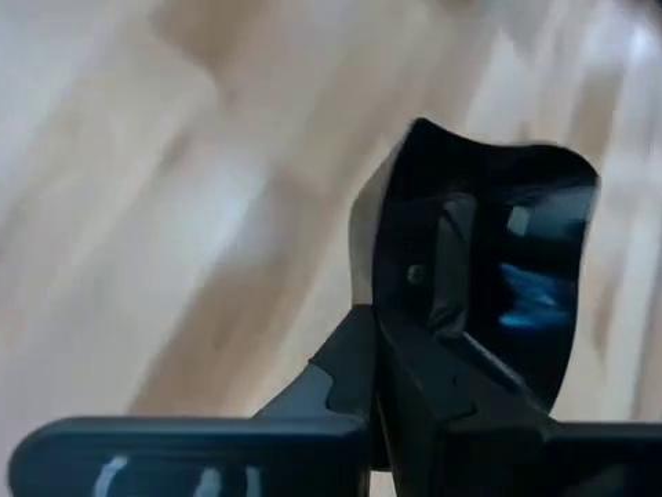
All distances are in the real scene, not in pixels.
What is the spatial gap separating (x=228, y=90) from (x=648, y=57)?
1.331 ft

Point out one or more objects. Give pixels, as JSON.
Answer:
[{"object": "glossy dish", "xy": [482, 269]}]

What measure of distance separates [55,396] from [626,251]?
0.382m

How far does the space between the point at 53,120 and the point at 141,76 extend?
0.133 feet

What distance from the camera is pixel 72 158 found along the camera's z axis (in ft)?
0.584

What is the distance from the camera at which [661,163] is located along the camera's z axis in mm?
388

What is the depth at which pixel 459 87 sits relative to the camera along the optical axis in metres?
0.284

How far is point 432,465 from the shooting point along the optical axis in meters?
0.063

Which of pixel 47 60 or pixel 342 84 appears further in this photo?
pixel 342 84

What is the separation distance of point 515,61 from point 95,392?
323 millimetres

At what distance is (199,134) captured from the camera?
203mm

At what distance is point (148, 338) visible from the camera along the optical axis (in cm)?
18.1

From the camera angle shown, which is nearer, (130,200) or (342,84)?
(130,200)

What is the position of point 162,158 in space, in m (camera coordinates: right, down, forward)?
(-0.073, -0.039, 0.194)

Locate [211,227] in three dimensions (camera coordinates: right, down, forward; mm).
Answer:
(-53, -9, 199)

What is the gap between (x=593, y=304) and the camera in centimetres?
31.5

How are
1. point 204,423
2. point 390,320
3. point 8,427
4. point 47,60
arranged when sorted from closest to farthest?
1. point 204,423
2. point 390,320
3. point 8,427
4. point 47,60

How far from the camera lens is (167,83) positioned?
20.0 cm
